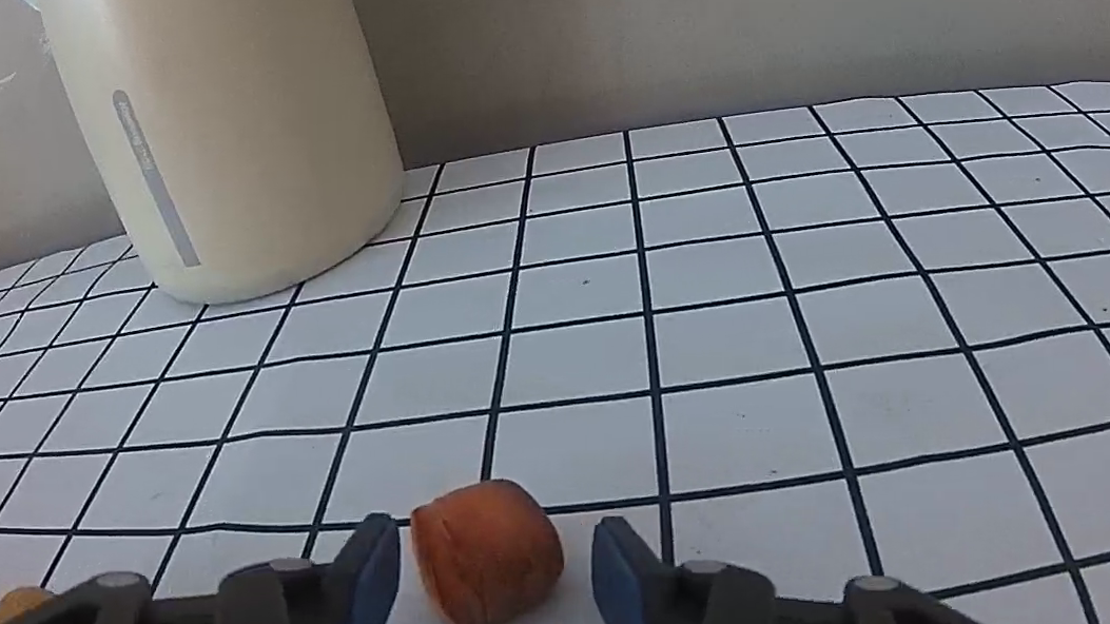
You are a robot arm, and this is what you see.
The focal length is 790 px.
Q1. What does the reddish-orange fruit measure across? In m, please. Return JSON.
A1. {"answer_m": 0.030}

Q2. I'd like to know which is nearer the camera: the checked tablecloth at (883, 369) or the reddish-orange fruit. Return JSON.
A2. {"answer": "reddish-orange fruit"}

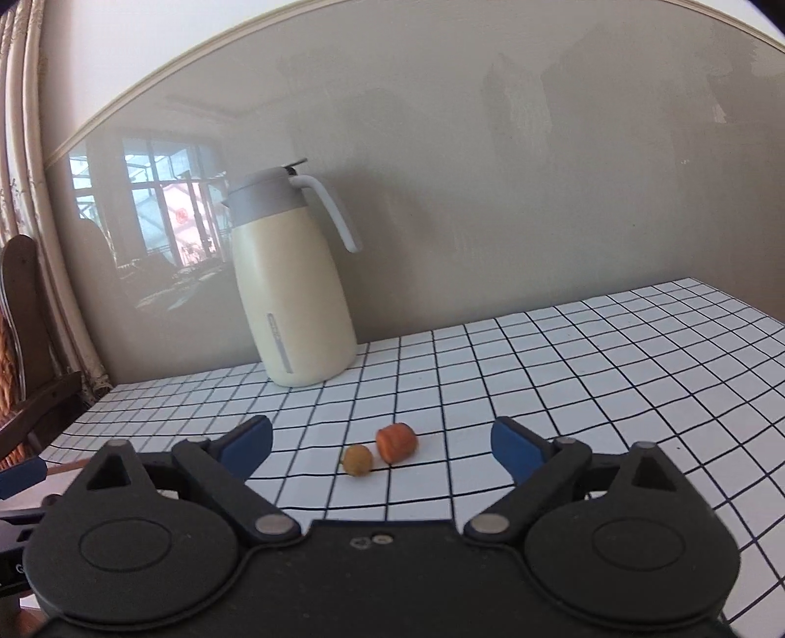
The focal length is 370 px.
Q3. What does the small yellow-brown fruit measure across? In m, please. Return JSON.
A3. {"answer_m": 0.027}

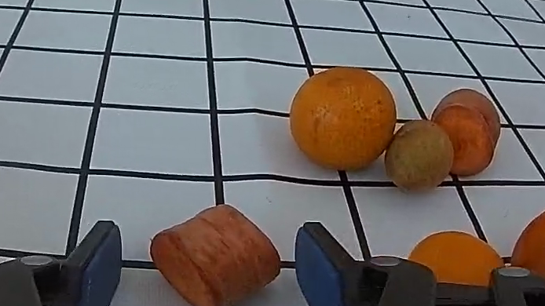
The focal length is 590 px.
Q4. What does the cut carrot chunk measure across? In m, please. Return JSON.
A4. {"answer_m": 0.029}

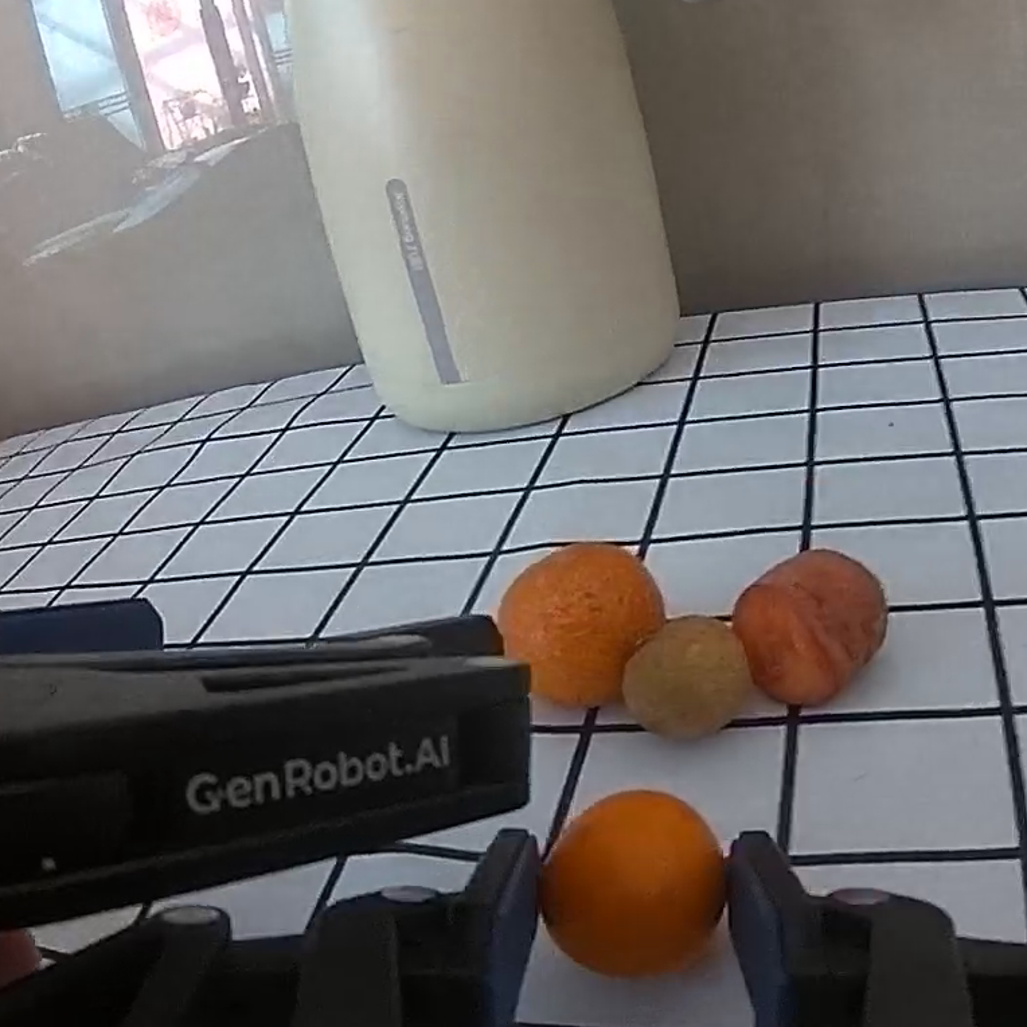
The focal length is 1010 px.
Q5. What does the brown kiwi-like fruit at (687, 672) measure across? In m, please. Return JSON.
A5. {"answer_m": 0.027}

